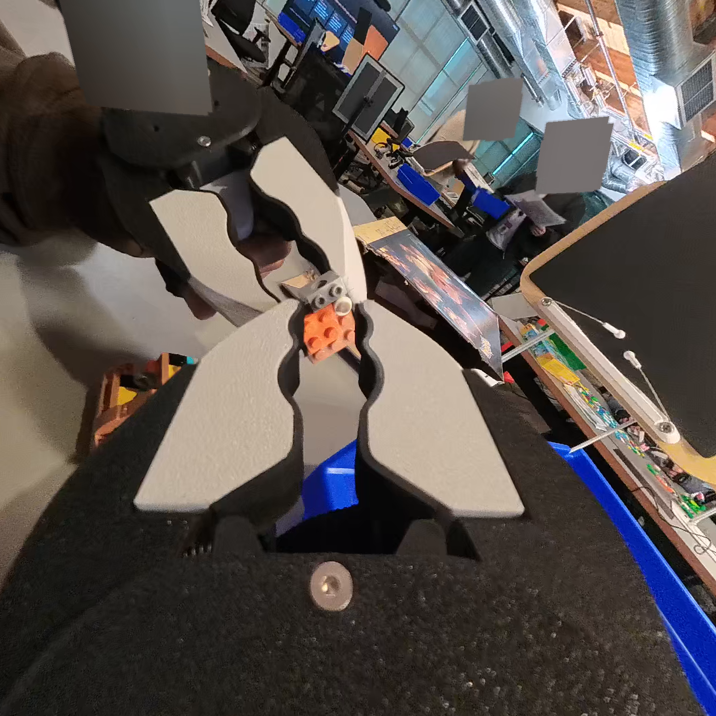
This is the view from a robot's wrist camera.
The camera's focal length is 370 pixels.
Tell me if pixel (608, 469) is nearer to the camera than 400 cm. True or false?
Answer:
true
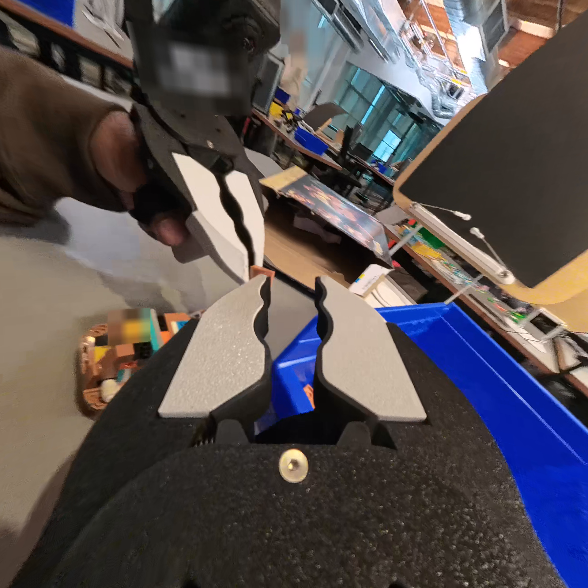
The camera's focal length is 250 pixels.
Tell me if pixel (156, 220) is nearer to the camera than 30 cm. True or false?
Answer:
true
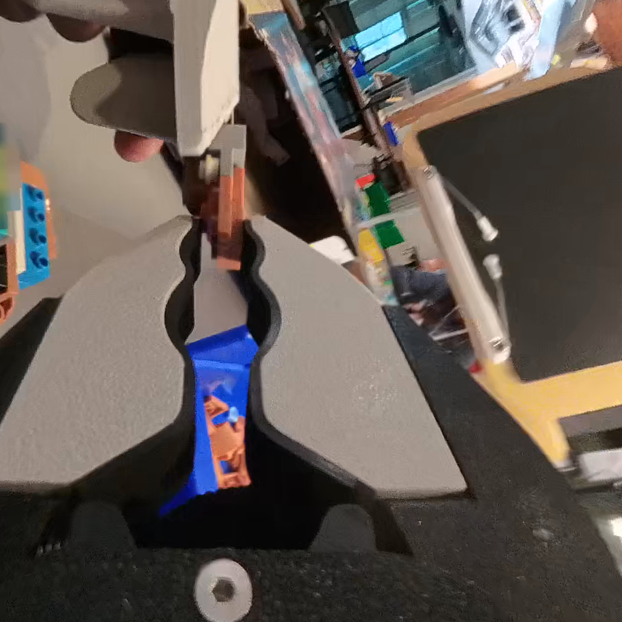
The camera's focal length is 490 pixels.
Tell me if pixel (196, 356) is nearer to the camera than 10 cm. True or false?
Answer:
false
